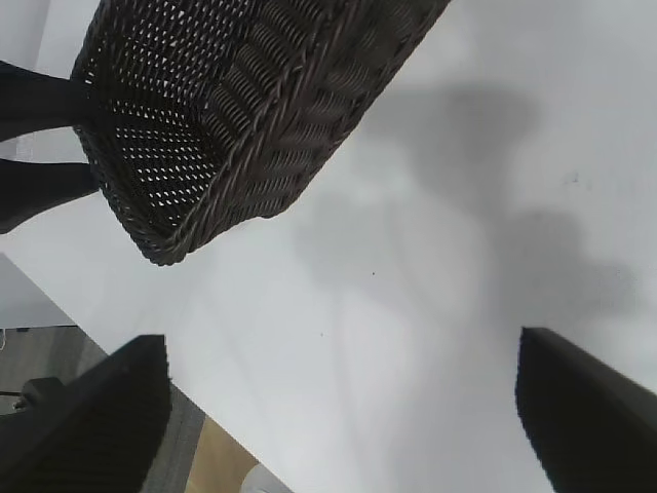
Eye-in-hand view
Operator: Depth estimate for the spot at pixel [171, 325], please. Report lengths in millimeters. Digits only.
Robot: 452
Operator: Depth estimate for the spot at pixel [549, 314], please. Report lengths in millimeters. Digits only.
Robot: 259
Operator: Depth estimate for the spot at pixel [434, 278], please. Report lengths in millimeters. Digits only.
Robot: 299
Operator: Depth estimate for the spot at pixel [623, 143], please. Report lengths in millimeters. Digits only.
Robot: 237
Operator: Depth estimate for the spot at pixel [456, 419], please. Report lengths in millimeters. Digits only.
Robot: 289
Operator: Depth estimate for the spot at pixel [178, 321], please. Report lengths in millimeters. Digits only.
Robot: 445
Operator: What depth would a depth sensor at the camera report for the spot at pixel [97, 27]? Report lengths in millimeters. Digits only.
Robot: 332
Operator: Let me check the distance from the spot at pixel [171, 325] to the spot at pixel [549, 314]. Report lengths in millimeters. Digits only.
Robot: 312
